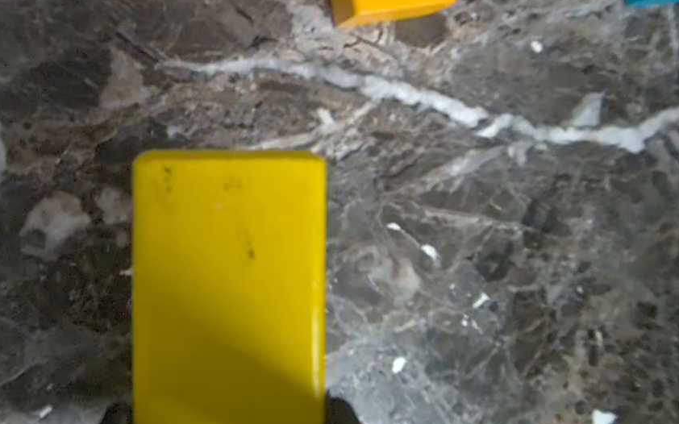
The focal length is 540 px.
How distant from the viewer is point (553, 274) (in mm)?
180

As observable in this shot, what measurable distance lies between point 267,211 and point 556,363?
127 millimetres

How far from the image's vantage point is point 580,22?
179mm

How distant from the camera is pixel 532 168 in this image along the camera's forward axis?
0.574 ft

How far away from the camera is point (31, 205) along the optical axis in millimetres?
119

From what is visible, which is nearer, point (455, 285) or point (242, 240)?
point (242, 240)

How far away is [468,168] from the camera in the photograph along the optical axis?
0.546 feet

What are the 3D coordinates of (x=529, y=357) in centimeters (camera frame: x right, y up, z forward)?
(5.0, -3.6, 17.8)

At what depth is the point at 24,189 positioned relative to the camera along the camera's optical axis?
118mm

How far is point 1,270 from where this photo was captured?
0.12 meters

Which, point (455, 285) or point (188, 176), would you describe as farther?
point (455, 285)

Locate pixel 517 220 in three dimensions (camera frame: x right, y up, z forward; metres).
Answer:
(0.048, 0.000, 0.174)

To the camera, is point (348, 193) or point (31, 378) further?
point (348, 193)

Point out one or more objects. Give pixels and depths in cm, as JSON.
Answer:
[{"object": "yellow block", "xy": [227, 301], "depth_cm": 8.3}]

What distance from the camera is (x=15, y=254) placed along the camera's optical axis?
11.9 cm

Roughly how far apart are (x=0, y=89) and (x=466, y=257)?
132 mm

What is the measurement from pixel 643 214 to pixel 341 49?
4.19 inches

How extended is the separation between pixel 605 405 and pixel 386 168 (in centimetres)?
9.2
